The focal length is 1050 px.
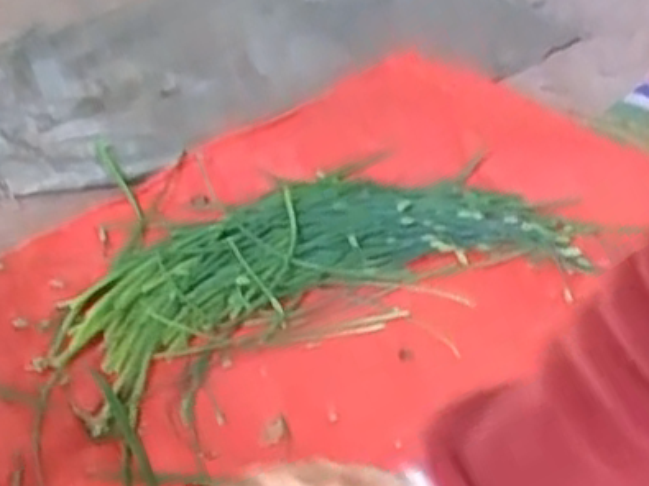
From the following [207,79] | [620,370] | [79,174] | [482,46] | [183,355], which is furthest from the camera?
[482,46]

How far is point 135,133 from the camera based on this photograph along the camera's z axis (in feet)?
3.803

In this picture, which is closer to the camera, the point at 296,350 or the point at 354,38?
the point at 296,350

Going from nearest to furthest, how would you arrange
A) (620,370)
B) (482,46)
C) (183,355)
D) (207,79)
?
(620,370)
(183,355)
(207,79)
(482,46)

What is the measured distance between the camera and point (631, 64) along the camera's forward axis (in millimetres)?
1339

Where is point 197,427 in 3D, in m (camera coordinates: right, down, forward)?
(-0.109, 0.159, 0.894)

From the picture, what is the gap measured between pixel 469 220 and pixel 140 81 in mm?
446

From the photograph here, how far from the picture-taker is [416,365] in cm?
93.3

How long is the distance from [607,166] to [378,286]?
1.256 feet

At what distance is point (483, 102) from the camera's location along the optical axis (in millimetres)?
1228

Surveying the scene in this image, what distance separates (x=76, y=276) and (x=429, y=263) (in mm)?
354

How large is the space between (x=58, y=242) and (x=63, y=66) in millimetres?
281

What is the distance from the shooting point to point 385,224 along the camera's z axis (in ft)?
3.445

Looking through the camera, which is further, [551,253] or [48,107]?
[48,107]

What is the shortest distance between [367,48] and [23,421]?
723mm

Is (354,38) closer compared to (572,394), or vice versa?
(572,394)

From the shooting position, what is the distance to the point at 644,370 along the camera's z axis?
1.311 feet

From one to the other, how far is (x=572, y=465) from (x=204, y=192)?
73.7cm

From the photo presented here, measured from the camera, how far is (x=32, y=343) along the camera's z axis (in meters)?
0.963

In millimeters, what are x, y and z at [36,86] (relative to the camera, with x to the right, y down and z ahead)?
(-339, -185, 1225)

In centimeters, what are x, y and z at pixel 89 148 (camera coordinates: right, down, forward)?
(-25.9, -10.4, 114.5)

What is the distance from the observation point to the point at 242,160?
43.97 inches

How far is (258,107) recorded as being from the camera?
1273mm
